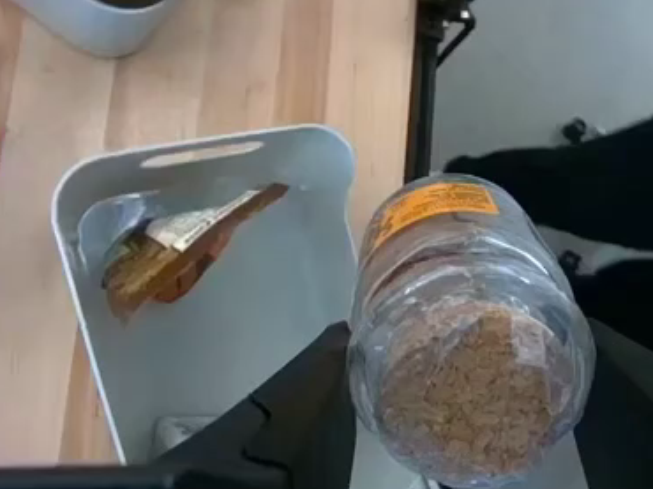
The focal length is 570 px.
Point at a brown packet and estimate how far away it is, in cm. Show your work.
Location: (175, 248)
Edge pixels: (106, 294), (286, 190)
Apparent size = sqrt((286 - 106)^2 + (294 - 190)^2) = 208 px
True size: about 8.2 cm
Depth = focal length * true size / apparent size = 570 * 8.2 / 208 = 22.5 cm
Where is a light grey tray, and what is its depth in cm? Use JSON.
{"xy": [101, 4], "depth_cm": 23.9}
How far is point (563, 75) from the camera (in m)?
1.645
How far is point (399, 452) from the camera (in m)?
0.085
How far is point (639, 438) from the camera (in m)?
0.073
